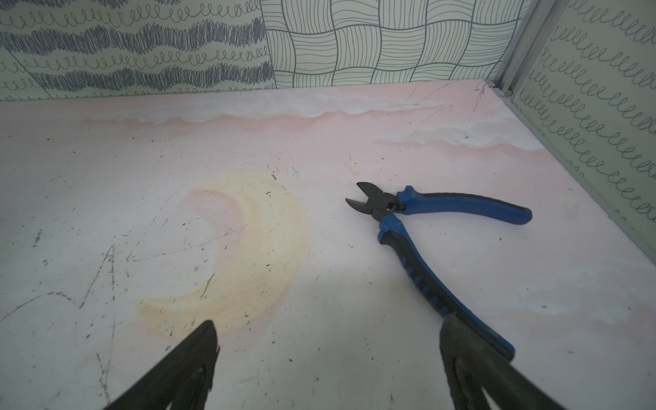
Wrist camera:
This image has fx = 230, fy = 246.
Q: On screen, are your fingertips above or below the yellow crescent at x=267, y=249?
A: below
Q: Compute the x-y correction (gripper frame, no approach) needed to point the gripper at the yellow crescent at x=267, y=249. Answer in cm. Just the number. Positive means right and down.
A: -5.1, 3.5
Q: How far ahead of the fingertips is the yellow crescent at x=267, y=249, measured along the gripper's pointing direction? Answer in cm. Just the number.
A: 9.6
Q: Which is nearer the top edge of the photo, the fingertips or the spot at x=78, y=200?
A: the spot at x=78, y=200
